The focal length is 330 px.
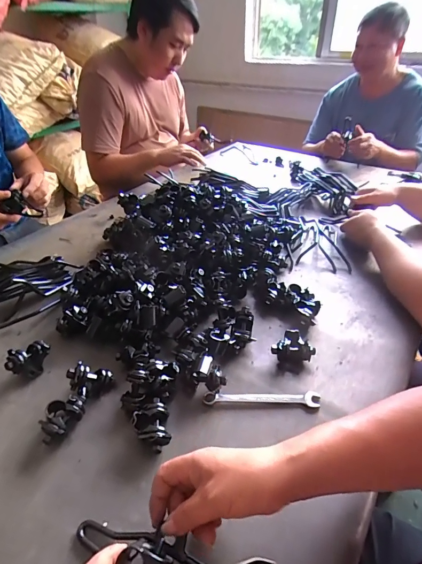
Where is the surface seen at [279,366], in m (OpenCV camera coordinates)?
(0.110, 0.136, 0.534)

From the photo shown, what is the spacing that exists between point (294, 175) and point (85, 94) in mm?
751

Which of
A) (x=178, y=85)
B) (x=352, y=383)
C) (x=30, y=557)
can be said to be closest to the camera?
(x=30, y=557)

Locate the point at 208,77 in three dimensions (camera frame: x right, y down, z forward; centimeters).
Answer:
(-1.6, -138.5, 224.7)

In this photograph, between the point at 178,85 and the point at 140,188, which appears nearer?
the point at 140,188

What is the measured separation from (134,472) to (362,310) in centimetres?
49.0

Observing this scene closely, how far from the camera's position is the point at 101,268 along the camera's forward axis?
25.60 inches

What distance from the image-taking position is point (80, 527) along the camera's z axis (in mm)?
355

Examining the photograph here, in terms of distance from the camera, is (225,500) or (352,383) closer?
(225,500)

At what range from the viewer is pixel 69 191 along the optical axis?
6.635 feet

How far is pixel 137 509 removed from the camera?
37.5 cm

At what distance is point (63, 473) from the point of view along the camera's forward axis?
0.41 metres

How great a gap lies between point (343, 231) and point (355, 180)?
466 millimetres

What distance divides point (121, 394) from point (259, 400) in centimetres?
20.4

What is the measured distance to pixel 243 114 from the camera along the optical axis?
2520mm

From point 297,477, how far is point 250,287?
0.42 metres

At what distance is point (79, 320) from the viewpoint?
57.0cm

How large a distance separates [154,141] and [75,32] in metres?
1.12

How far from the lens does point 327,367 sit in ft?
1.74

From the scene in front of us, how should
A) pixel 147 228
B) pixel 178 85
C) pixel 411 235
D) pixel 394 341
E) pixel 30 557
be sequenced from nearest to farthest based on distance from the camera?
pixel 30 557, pixel 394 341, pixel 147 228, pixel 411 235, pixel 178 85

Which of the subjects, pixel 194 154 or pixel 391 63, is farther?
pixel 391 63

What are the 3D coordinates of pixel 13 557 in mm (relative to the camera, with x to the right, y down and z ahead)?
(-203, 283, 341)

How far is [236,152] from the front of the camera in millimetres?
1378
